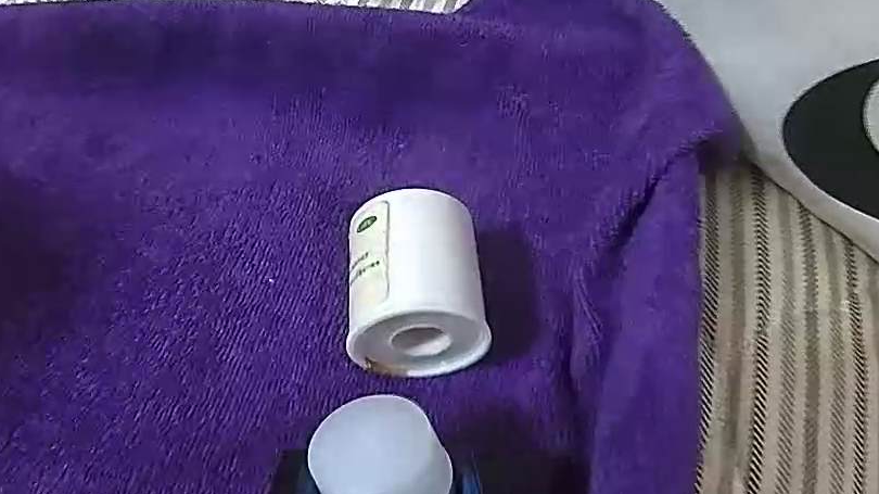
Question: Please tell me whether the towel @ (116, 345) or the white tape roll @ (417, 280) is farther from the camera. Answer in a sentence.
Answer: Between the white tape roll @ (417, 280) and the towel @ (116, 345), the one that lies farther from the camera is the towel.

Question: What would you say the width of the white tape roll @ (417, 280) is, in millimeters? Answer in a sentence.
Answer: To fit around the white tape roll @ (417, 280), the fingers should spread 27mm.

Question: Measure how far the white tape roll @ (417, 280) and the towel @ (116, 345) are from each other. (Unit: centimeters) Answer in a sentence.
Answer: Measured in 3D, the distance from the white tape roll @ (417, 280) to the towel @ (116, 345) is 8.0cm.

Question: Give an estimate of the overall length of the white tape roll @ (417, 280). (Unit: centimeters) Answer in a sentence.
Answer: The maximum extent of the white tape roll @ (417, 280) is roughly 4.1cm.

